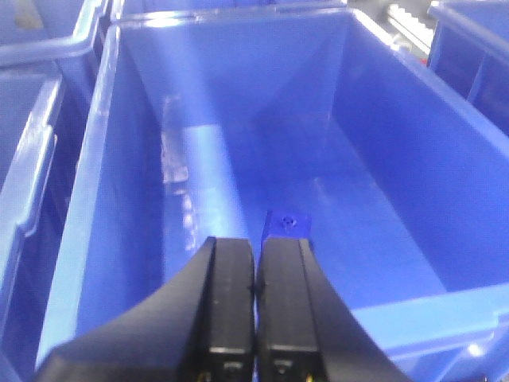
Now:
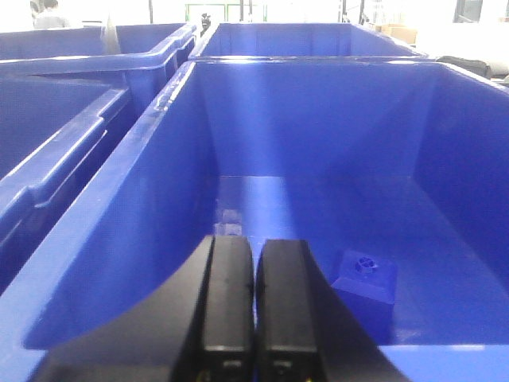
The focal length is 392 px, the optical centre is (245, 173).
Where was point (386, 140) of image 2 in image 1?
[307, 83]
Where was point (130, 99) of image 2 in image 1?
[66, 86]
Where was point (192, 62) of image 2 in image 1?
[117, 27]
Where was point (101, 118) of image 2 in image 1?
[50, 127]
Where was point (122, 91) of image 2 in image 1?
[58, 82]
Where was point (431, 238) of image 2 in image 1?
[344, 172]
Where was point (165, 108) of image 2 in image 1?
[107, 108]
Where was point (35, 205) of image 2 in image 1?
[25, 235]
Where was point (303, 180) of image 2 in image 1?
[238, 127]
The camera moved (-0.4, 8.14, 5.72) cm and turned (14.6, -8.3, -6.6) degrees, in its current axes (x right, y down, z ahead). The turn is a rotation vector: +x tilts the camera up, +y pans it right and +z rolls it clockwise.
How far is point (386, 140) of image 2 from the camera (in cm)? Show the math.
Match in image 1: (307, 83)
Lens distortion: small
Corrected for the turn = (307, 83) rotated by (-14.6, 8.3, 6.6) degrees = (369, 194)
Parallax in y = 194 − 140 = 54 px
Pixels from centre = 194 − 173 = 21 px
Depth = (focal length × move down − pixels from centre × move ahead) ÷ parallax = (392 × 8.14 − 21 × 5.72) ÷ 54 = (3190.88 − 120.12) ÷ 54 = 3070.76 ÷ 54 = 56.9 cm
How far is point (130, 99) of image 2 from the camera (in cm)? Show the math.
Match in image 1: (66, 86)
Lens distortion: small
Corrected for the turn = (66, 86) rotated by (-14.6, 8.3, 6.6) degrees = (139, 174)
Parallax in y = 174 − 99 = 75 px
Pixels from centre = 174 − 173 = 1 px
Depth = (focal length × move down − pixels from centre × move ahead) ÷ parallax = (392 × 8.14 − 1 × 5.72) ÷ 75 = (3190.88 − 5.72) ÷ 75 = 3185.16 ÷ 75 = 42.5 cm
